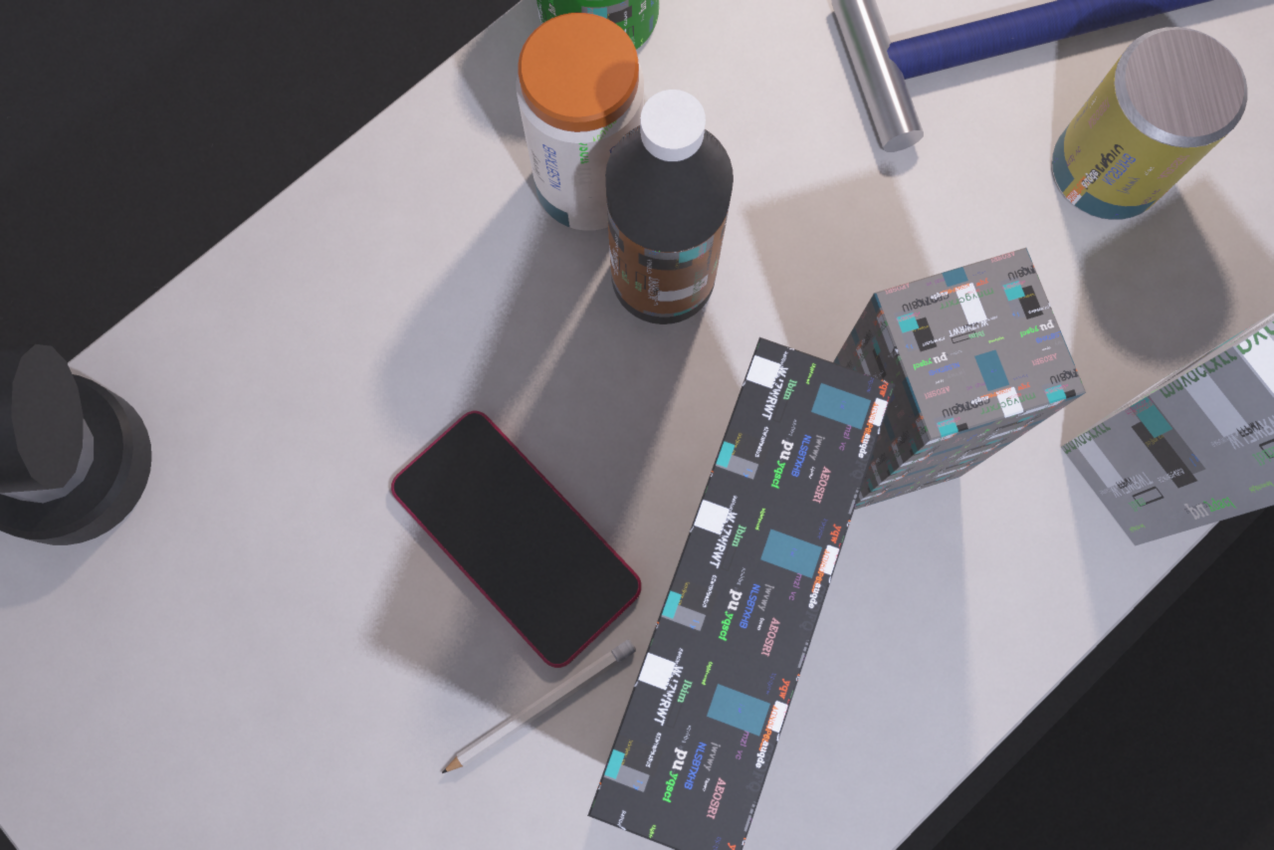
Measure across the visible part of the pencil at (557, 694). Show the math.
True span ≈ 13.0 cm
Endpoints: (442, 772), (632, 645)
Span in the image = √((632 - 442)² + (772 - 645)²) = 229 px
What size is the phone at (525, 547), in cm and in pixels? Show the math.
True span ≈ 15.3 cm
Endpoints: (430, 445), (602, 631)
Span in the image = √((602 - 430)² + (631 - 445)²) = 253 px
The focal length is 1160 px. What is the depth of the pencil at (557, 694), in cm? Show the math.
Distance from the camera = focal length × true span / span in the image = 1160 × 13.0 / 229 = 65.9 cm
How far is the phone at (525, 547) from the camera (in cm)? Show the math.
Distance from the camera = focal length × true span / span in the image = 1160 × 15.3 / 253 = 70.2 cm
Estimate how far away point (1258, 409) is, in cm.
51.5
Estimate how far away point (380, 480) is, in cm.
70.8
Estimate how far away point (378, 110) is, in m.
1.713
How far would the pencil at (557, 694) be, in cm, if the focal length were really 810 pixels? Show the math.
Distance from the camera = focal length × true span / span in the image = 810 × 13.0 / 229 = 46.0 cm
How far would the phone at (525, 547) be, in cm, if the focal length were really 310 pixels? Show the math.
Distance from the camera = focal length × true span / span in the image = 310 × 15.3 / 253 = 18.7 cm
